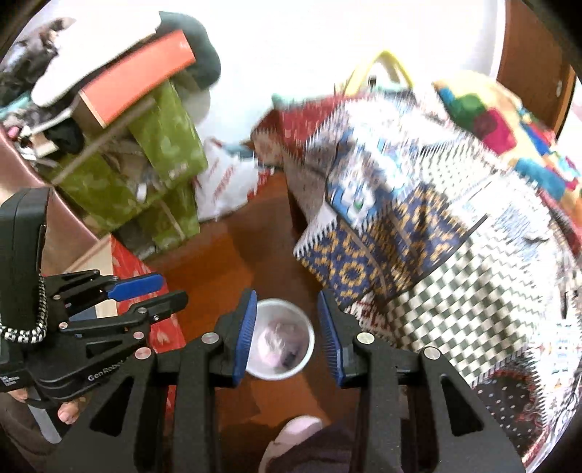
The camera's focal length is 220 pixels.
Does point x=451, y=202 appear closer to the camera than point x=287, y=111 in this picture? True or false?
True.
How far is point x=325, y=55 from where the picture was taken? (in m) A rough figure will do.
0.82 m.
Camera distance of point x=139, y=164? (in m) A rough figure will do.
0.49 m.
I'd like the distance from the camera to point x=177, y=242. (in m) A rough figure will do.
0.84 m.
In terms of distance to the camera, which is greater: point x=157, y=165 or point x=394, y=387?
Point x=157, y=165.
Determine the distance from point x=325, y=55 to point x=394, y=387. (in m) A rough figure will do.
1.24 m.
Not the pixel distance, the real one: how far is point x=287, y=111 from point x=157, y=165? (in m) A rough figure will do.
0.35 m.
